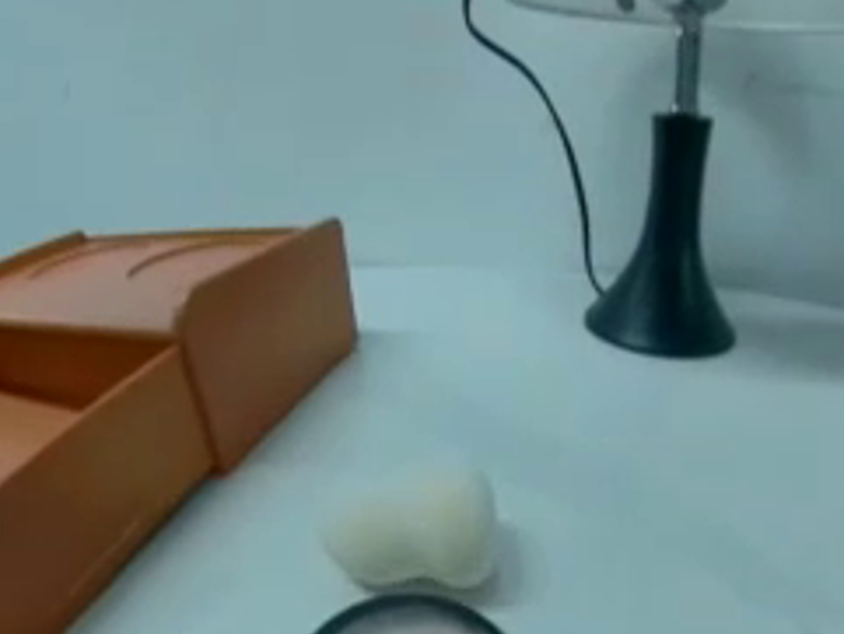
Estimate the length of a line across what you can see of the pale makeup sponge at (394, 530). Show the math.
Real span ≈ 5.5 cm
Opposite edges: (323, 530), (499, 530)
Apparent span = 499 - 323 = 176 px
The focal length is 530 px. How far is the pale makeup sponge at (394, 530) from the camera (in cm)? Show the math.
Distance = focal length * real span / apparent span = 530 * 5.5 / 176 = 16.6 cm
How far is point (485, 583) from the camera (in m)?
0.168
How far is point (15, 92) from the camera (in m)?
0.499
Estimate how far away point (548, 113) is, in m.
0.389
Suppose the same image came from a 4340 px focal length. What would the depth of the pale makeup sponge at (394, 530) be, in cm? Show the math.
Distance = focal length * real span / apparent span = 4340 * 5.5 / 176 = 135.6 cm
